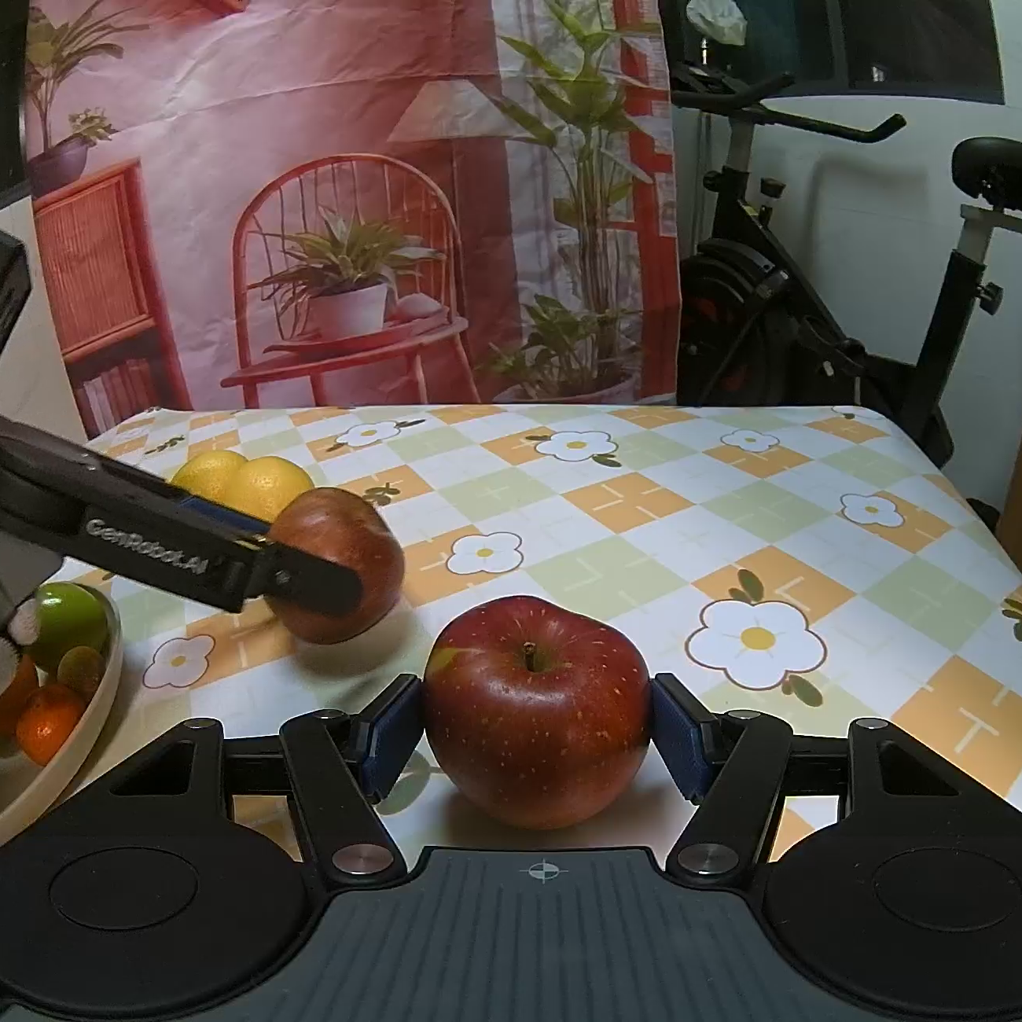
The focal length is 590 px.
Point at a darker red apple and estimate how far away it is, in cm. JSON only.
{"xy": [535, 707], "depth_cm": 11.8}
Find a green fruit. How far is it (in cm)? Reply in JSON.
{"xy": [71, 620], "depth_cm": 21.5}
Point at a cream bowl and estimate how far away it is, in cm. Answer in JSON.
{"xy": [104, 684], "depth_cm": 19.0}
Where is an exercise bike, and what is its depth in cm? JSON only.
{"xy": [797, 291], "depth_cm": 103.8}
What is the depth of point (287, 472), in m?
0.295
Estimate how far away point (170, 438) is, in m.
0.549
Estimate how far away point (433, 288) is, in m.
0.994
